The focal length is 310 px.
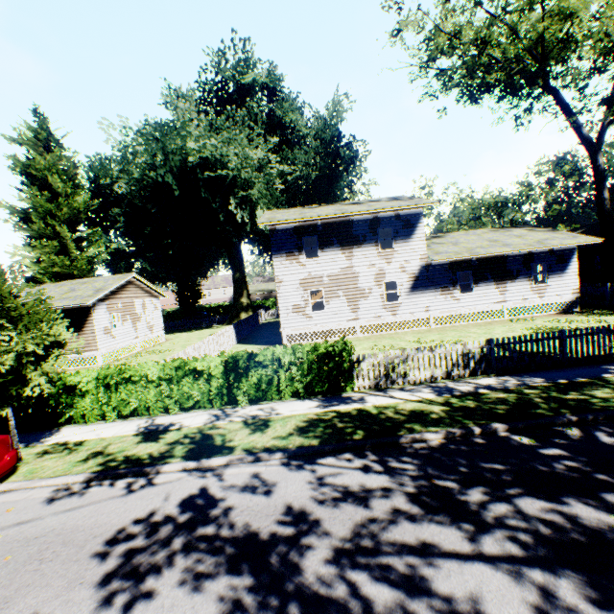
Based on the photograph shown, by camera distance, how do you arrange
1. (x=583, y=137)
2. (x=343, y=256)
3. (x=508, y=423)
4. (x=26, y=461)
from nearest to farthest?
(x=508, y=423) < (x=26, y=461) < (x=343, y=256) < (x=583, y=137)

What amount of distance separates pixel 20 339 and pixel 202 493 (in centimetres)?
618

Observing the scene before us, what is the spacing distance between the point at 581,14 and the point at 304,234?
66.2 feet

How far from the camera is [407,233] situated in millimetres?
20359

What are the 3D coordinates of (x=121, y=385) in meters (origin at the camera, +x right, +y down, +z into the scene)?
(-6.22, 2.62, 10.29)

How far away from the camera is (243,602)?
3.83 meters

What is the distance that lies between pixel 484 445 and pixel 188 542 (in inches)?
236

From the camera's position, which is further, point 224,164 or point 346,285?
point 224,164

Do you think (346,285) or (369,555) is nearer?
(369,555)

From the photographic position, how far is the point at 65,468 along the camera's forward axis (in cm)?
750

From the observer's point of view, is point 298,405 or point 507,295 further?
point 507,295

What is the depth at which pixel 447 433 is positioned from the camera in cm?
705

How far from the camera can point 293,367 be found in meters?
10.3

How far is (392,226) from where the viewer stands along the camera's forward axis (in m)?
20.3

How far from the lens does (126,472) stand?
7.02 meters

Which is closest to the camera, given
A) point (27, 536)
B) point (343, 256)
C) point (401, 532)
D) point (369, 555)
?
point (369, 555)

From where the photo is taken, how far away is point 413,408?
8.56 metres

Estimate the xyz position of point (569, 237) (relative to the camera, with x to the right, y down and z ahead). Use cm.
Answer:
(1751, -464, 2048)

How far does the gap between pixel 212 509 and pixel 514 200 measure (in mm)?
72170

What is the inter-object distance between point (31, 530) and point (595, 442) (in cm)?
1099

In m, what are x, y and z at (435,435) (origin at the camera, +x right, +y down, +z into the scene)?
(2.94, 2.94, 7.04)

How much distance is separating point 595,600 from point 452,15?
31.2 m

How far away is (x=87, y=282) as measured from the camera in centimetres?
2508
